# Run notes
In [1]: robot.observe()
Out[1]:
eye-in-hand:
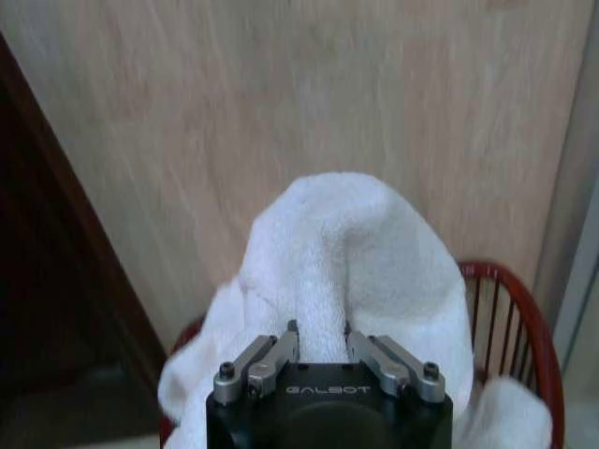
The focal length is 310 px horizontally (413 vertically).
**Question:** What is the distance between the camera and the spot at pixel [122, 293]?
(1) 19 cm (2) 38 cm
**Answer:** 2

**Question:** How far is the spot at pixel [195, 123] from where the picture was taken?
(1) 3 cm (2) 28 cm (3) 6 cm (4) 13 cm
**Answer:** 2

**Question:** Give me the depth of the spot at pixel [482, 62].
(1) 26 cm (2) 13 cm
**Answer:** 1

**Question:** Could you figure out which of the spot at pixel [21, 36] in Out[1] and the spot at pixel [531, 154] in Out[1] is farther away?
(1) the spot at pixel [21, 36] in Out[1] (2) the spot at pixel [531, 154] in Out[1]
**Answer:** 2

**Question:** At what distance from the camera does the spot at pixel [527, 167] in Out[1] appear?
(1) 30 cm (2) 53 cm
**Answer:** 1

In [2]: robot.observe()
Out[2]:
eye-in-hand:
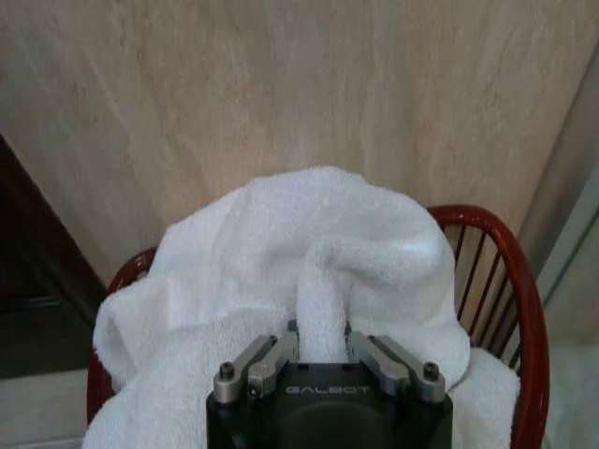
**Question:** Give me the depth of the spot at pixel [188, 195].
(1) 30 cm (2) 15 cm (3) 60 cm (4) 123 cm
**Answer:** 1

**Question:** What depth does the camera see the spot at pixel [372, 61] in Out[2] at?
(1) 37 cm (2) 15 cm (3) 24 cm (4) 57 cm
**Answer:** 3

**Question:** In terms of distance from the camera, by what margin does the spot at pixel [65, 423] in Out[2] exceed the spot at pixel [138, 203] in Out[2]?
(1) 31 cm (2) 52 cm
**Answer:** 1

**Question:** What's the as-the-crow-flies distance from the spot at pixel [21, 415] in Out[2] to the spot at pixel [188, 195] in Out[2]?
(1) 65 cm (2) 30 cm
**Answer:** 1

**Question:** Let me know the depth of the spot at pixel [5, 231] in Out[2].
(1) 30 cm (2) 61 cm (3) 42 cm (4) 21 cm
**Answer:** 1

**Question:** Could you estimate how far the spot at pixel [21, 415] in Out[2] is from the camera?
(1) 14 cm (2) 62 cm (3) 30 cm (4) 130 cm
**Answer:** 2

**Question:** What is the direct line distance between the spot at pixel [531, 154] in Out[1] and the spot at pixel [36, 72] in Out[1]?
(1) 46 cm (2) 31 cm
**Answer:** 1

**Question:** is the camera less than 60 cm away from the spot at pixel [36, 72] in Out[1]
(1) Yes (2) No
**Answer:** 1

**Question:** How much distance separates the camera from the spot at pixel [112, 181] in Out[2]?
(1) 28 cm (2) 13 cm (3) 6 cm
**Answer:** 1

